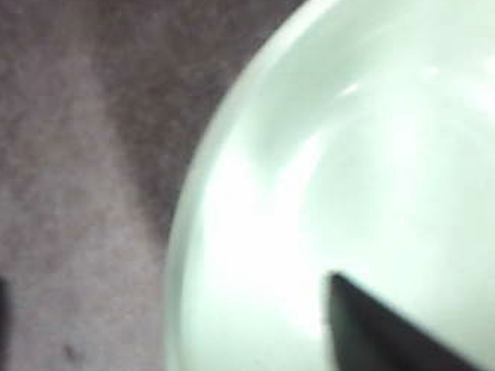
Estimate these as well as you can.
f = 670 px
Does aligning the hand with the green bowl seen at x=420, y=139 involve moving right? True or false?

true

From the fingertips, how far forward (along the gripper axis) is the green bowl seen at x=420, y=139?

4.2cm ahead.

